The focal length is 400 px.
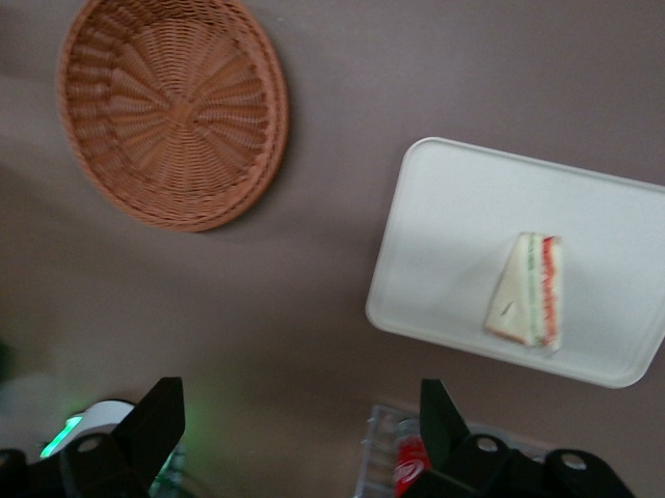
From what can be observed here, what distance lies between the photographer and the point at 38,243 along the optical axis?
620mm

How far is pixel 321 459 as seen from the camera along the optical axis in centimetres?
65.9

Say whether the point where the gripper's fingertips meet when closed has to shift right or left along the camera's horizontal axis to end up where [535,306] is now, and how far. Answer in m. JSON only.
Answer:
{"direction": "right", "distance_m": 0.242}

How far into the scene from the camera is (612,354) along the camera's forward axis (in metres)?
0.537

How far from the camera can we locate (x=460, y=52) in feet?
1.519

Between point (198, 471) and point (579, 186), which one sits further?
point (198, 471)

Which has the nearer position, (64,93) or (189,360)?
(64,93)

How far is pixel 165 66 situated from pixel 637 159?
1.904 feet

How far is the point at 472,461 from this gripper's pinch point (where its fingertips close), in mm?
81

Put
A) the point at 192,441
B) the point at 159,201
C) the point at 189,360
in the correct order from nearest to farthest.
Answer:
1. the point at 159,201
2. the point at 189,360
3. the point at 192,441

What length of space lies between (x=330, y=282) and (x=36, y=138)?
46.7 cm

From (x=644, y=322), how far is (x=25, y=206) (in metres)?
0.889

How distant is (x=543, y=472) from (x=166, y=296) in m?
0.601

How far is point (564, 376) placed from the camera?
1.823ft

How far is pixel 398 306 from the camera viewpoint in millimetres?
562

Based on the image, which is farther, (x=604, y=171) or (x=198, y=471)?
(x=198, y=471)

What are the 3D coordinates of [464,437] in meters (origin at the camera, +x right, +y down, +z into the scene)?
(0.036, 0.051, 0.112)

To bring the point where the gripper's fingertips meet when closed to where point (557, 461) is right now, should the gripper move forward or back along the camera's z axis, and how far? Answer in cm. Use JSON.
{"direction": "back", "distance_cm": 6.8}

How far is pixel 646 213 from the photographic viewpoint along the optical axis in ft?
1.582

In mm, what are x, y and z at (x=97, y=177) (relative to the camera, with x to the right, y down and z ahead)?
(-308, -99, 518)

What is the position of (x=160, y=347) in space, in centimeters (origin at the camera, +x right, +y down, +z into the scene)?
(-28.0, 14.8, 64.2)

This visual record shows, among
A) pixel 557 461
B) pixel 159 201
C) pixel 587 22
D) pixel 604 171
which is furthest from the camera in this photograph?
pixel 159 201

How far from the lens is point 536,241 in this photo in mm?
505

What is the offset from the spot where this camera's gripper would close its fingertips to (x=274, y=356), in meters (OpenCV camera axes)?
(-0.080, 0.104, 0.452)

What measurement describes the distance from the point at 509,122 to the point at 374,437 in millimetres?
488

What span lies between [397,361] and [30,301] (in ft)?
1.960

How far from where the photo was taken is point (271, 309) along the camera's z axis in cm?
59.4
